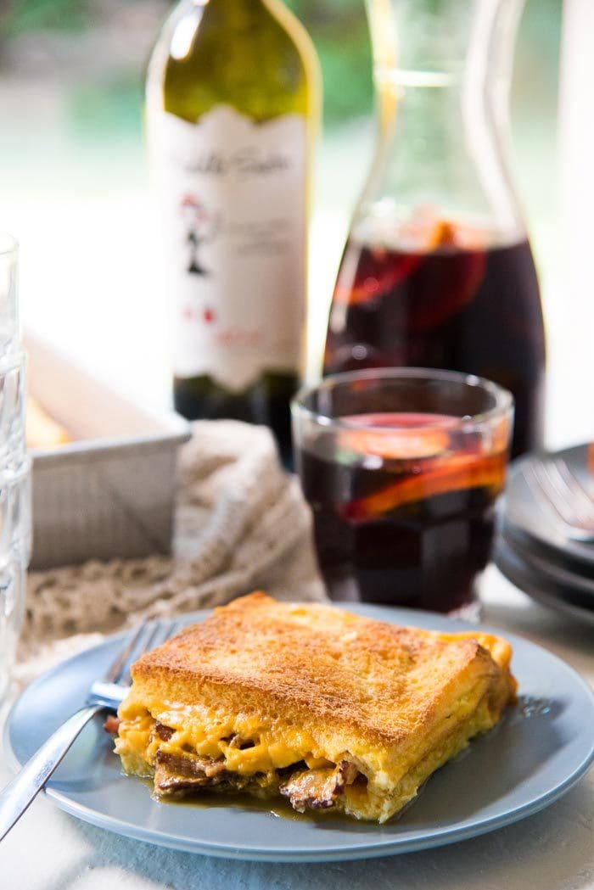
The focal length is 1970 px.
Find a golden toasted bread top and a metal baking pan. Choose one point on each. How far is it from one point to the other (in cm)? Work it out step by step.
Golden toasted bread top: pixel (325, 668), depth ≈ 65.0 cm
Metal baking pan: pixel (99, 469), depth ≈ 80.7 cm
Offset in the image plane ≈ 11.1 cm
Depth offset = 80.7 − 65.0 = 15.7 cm
Distance = √(offset in the image plane² + depth offset²) = √(11.1² + 15.7²) = 19.2 cm
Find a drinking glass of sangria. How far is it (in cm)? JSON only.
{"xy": [402, 484], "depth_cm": 76.0}
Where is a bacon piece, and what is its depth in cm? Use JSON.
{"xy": [318, 786], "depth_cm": 60.8}
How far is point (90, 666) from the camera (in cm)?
70.2
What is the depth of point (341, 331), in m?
0.942
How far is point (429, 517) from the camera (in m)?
0.767
